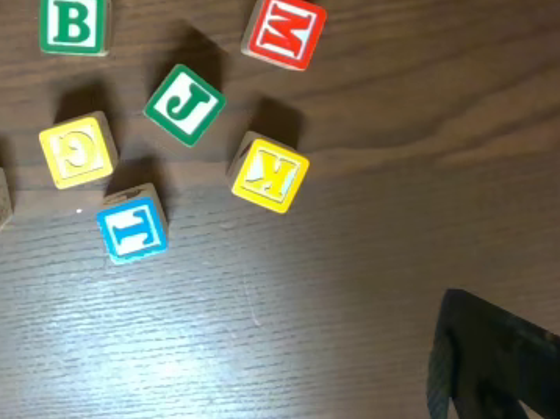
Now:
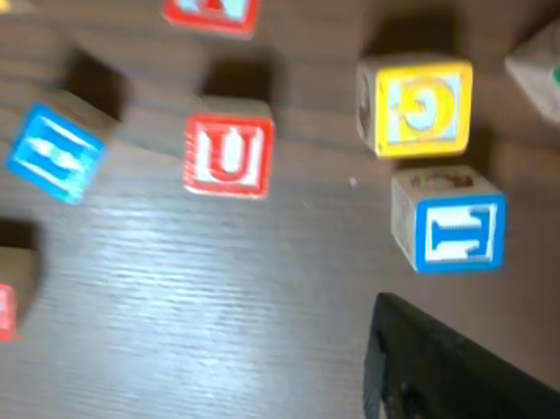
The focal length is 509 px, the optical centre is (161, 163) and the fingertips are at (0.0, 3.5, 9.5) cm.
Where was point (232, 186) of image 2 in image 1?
out of view
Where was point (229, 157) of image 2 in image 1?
out of view
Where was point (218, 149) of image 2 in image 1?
out of view
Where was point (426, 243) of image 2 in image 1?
[113, 241]
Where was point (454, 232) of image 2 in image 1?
[128, 230]
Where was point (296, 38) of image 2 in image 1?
[9, 120]
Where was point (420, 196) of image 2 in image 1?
[99, 210]
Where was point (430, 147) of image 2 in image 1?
[91, 176]
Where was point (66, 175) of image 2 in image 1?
out of view
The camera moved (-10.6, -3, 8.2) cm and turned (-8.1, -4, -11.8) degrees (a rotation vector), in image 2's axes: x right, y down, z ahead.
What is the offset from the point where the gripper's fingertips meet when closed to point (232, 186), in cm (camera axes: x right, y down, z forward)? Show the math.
Same point in image 1: out of view, so can't triangulate
Depth ≈ 18.7 cm
Right of the camera = (x − centre x) × depth ÷ focal length = (232 − 161) × 18.7 ÷ 509 = 2.6 cm
Down from the camera = (y − centre y) × depth ÷ focal length = (186 − 163) × 18.7 ÷ 509 = 0.8 cm
From the fingertips = (right, down, depth) − fingertips = (2.6, 0.8, 18.7) − (0.0, 3.5, 9.5) = (2.6, -2.7, 9.2) cm
Would closing now pinch that exact spot? no
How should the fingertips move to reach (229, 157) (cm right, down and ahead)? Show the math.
Same point in image 1: out of view, so can't triangulate
Depth ≈ 18.3 cm
Right of the camera = (x − centre x) × depth ÷ focal length = (229 − 161) × 18.3 ÷ 509 = 2.4 cm
Down from the camera = (y − centre y) × depth ÷ focal length = (157 − 163) × 18.3 ÷ 509 = -0.2 cm
From the fingertips = (right, down, depth) − fingertips = (2.4, -0.2, 18.3) − (0.0, 3.5, 9.5) = (2.4, -3.7, 8.8) cm
Would closing now pinch that exact spot? no
